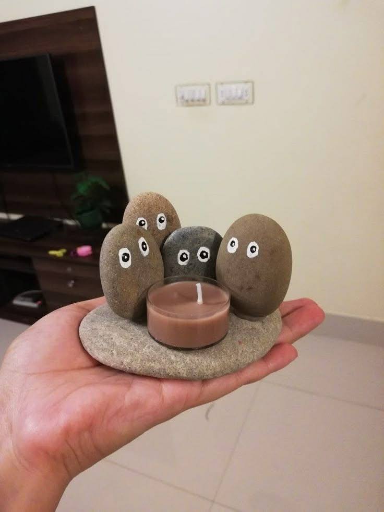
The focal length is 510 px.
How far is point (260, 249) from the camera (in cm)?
24.4
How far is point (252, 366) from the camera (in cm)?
25.6
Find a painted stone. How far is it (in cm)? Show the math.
Pixel: (254, 264)
Edges: (254, 213), (255, 317)
Apparent span = sqrt((255 - 254)^2 + (317 - 213)^2) = 104 px
Physical span: about 5.0 cm
Depth = focal length * physical span / apparent span = 510 * 5.0 / 104 = 24.5 cm
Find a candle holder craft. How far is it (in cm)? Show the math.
Pixel: (187, 294)
Edges: (82, 320), (290, 270)
Apparent span = sqrt((290 - 82)^2 + (320 - 270)^2) = 214 px
Physical span: about 10.4 cm
Depth = focal length * physical span / apparent span = 510 * 10.4 / 214 = 24.8 cm
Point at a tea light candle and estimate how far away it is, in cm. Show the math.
Pixel: (187, 312)
Edges: (146, 311), (228, 312)
Apparent span = sqrt((228 - 146)^2 + (312 - 311)^2) = 82 px
Physical span: about 3.9 cm
Depth = focal length * physical span / apparent span = 510 * 3.9 / 82 = 24.3 cm
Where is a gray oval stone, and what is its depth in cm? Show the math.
Pixel: (129, 269)
Edges: (127, 318), (131, 226)
Apparent span = sqrt((131 - 127)^2 + (318 - 226)^2) = 92 px
Physical span: about 4.4 cm
Depth = focal length * physical span / apparent span = 510 * 4.4 / 92 = 24.4 cm
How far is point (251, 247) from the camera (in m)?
0.245
